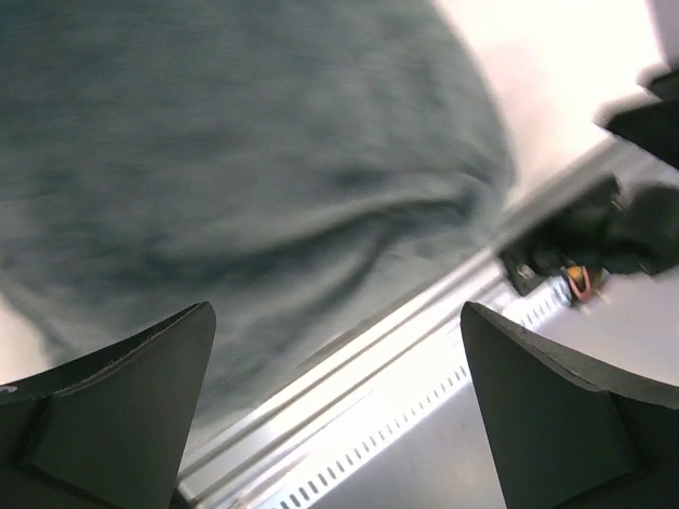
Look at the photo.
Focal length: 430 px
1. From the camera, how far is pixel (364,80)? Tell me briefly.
From the lens, pixel (364,80) is about 21.8 cm away.
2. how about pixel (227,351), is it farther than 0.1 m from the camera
yes
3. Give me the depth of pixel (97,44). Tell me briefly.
Pixel (97,44) has a depth from the camera of 15.9 cm.
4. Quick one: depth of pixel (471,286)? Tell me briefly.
The distance from the camera to pixel (471,286) is 47.5 cm.
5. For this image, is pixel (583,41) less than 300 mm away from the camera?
no
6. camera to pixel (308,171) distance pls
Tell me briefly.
In this image, the depth of pixel (308,171) is roughly 20.7 cm.
